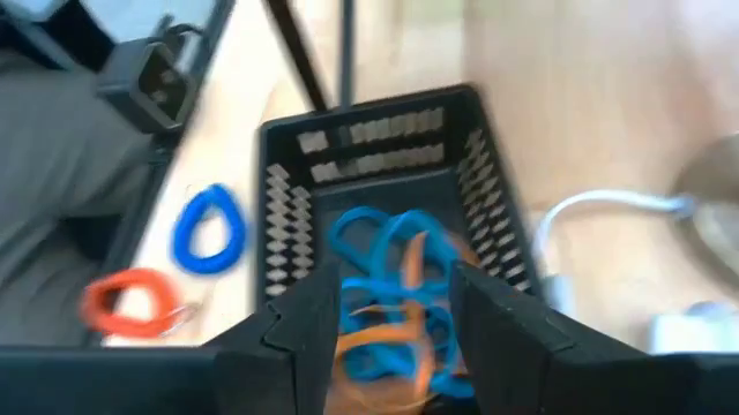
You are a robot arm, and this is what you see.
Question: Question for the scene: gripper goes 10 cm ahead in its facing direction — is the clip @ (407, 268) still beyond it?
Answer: No

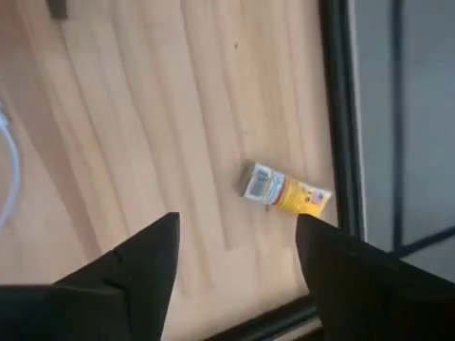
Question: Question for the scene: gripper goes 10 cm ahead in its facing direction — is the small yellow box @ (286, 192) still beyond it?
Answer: Yes

